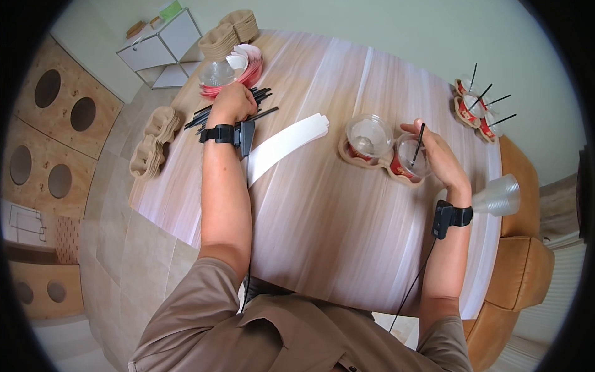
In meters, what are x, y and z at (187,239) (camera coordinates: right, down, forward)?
(-0.271, 0.130, 0.410)

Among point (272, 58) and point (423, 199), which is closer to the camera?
point (423, 199)

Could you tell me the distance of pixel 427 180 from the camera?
0.411 m

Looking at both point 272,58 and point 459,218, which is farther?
point 272,58

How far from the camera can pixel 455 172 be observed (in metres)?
0.255

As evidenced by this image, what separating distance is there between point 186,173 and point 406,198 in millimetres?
555

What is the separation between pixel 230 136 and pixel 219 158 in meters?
0.045

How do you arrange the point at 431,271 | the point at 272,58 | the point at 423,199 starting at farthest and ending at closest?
the point at 272,58, the point at 423,199, the point at 431,271

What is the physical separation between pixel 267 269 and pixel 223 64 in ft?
1.916

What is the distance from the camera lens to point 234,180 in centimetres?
34.4

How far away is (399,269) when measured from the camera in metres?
0.371

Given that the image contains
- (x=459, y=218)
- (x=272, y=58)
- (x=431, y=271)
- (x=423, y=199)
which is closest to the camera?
(x=459, y=218)

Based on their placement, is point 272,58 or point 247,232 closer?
point 247,232

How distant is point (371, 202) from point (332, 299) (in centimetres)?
23.4

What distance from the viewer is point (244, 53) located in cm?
43.6

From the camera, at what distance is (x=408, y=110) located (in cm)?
46.6

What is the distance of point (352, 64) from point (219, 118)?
1.485 ft

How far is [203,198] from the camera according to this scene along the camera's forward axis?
33.6 centimetres

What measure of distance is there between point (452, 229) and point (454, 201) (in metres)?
0.054

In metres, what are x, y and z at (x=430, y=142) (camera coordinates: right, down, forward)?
(0.233, -0.078, 0.276)

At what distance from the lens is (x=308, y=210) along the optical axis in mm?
418

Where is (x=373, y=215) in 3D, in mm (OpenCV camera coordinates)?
(170, 65, 406)

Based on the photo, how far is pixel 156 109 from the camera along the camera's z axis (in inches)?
16.53
